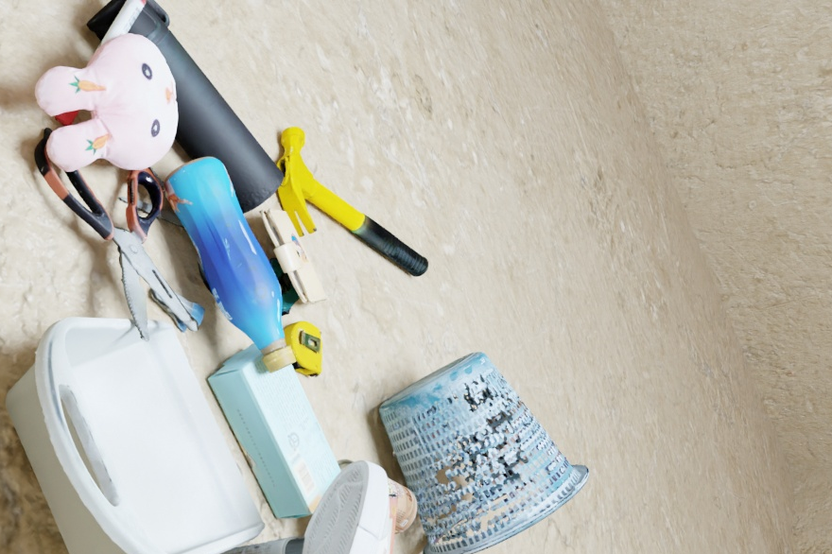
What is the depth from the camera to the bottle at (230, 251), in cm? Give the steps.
Edge pixels: (185, 163), (282, 368)
Actual size across the view ≈ 22.4 cm
Size in pixels = √((282 − 185)² + (368 − 163)²) = 227 px
Focal length ≈ 870 px
Depth = focal length × actual size ÷ size in pixels = 870 × 22.4 ÷ 227 = 85.9 cm
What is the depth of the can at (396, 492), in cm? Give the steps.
Edge pixels: (344, 459), (406, 531)
Actual size across the view ≈ 10.8 cm
Size in pixels = √((406 − 344)² + (531 − 459)²) = 95 px
Depth = focal length × actual size ÷ size in pixels = 870 × 10.8 ÷ 95 = 98.9 cm
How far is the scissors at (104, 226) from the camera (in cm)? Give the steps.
Edge pixels: (46, 128), (198, 328)
Actual size across the view ≈ 22.7 cm
Size in pixels = √((198 − 46)² + (328 − 128)²) = 251 px
Depth = focal length × actual size ÷ size in pixels = 870 × 22.7 ÷ 251 = 78.7 cm
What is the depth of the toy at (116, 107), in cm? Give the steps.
Edge pixels: (36, 102), (177, 102)
Actual size across the view ≈ 12.7 cm
Size in pixels = 177 − 36 = 141 px
Depth = focal length × actual size ÷ size in pixels = 870 × 12.7 ÷ 141 = 78.4 cm
